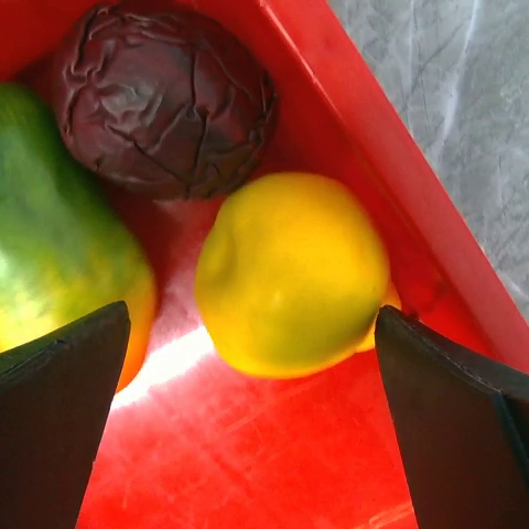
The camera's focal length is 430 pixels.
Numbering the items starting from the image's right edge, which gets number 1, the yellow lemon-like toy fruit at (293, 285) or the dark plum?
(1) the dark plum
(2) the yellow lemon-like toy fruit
2
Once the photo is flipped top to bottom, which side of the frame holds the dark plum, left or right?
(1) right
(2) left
2
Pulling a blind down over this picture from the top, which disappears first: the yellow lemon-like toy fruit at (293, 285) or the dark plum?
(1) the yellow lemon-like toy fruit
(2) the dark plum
2
